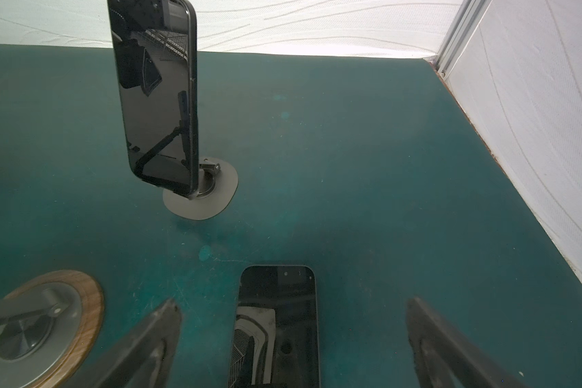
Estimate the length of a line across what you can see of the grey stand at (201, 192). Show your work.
Actual size ≈ 8.4 cm
Edges: (176, 214), (232, 166)
Size in the image = √((232 - 176)² + (214 - 166)²) = 74 px
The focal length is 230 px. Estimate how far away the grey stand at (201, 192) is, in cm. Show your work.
Distance from the camera = focal length × actual size / size in the image = 230 × 8.4 / 74 = 26.1 cm
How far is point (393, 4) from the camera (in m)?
0.424
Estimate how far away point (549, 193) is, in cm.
30.8
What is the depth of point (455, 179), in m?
0.305
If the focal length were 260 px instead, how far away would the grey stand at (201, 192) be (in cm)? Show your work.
Distance from the camera = focal length × actual size / size in the image = 260 × 8.4 / 74 = 29.5 cm
